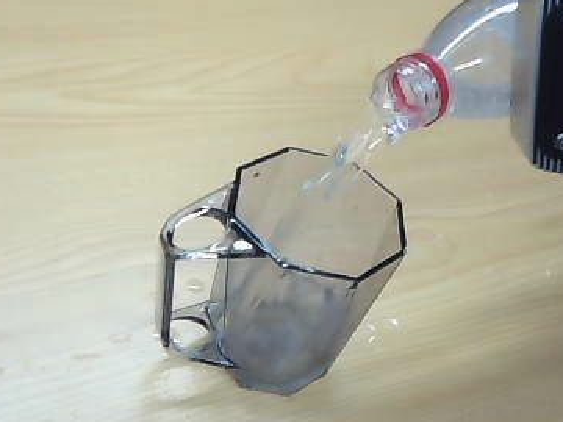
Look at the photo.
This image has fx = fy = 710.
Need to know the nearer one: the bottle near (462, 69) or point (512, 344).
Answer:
The bottle near (462, 69)
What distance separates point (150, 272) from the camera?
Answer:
39.9 centimetres
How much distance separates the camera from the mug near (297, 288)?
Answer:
29.2 centimetres
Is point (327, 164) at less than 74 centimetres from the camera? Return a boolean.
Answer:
True
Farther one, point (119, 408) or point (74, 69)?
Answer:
Point (74, 69)
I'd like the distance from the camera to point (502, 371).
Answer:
40.6 centimetres
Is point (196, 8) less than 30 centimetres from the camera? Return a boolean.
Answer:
False
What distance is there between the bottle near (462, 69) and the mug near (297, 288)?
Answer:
11.8 centimetres
